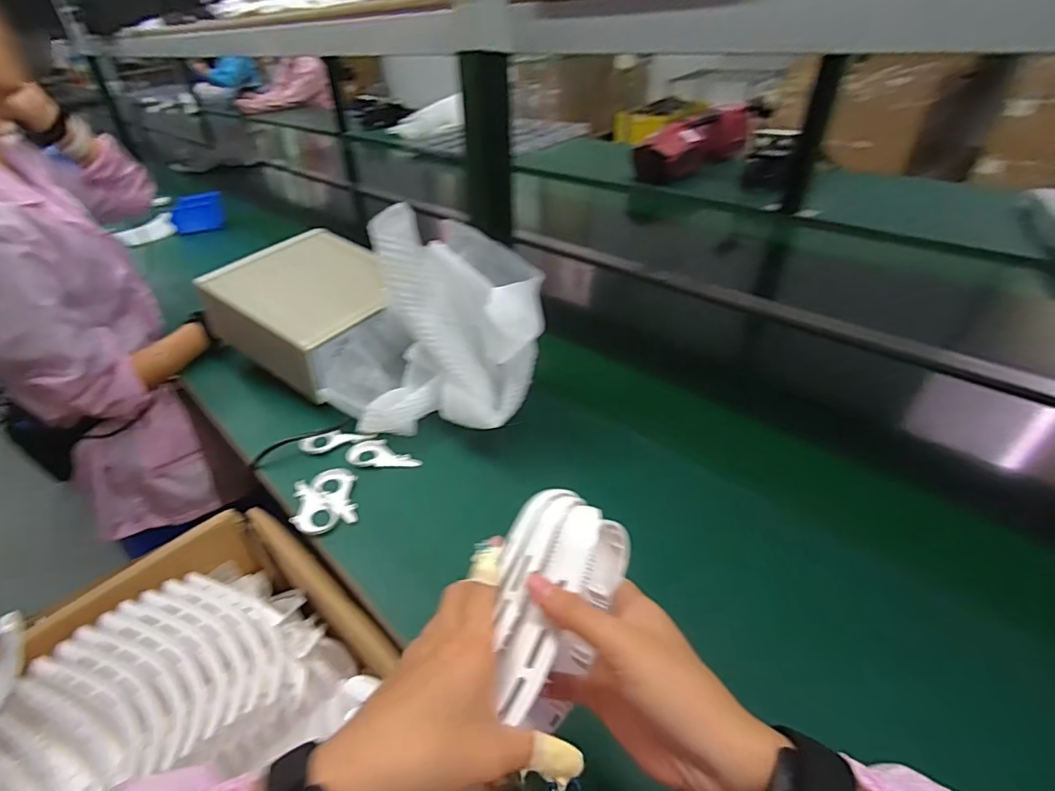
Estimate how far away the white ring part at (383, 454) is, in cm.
70.1
